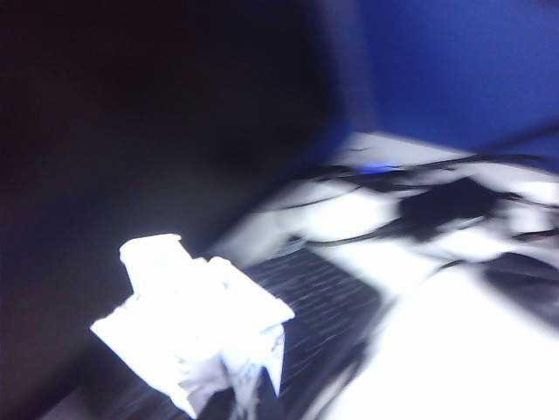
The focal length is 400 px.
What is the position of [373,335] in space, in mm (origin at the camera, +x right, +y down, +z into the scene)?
(89, 128, 409)

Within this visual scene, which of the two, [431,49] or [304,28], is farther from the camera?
[431,49]

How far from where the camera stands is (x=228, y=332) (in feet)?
0.31

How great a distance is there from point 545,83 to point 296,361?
1.458 ft

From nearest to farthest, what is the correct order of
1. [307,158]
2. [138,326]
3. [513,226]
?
1. [138,326]
2. [513,226]
3. [307,158]

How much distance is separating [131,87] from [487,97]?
0.47m

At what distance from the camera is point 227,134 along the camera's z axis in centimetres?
36.6

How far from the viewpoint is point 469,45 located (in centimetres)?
51.7

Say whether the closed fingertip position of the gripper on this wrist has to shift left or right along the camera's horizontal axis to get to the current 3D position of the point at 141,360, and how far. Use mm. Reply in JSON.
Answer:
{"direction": "left", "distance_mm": 22}

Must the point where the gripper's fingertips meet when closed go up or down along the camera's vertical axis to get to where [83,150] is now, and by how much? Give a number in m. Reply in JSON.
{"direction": "up", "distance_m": 0.081}

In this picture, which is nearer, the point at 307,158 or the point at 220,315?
the point at 220,315

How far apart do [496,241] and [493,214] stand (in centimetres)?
4.2

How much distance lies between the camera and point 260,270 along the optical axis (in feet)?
1.55

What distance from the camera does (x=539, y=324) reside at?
0.37m

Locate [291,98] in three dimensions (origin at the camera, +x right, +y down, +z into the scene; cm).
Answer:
(0.5, -11.6, 41.1)

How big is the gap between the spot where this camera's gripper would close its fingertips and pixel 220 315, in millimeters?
14

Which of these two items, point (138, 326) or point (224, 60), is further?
point (224, 60)

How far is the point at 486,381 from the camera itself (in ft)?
1.16

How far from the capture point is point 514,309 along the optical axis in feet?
1.27

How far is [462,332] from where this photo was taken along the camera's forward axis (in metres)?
0.39

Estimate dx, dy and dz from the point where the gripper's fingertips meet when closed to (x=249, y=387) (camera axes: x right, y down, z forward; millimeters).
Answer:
(1, 1, -6)

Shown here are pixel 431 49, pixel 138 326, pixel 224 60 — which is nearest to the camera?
pixel 138 326

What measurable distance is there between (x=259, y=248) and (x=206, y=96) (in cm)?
24.4

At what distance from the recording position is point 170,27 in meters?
0.30

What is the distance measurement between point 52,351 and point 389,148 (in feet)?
1.85

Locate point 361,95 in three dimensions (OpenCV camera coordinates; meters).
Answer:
(0.130, -0.201, 0.694)

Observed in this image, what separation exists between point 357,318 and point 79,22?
34.5cm
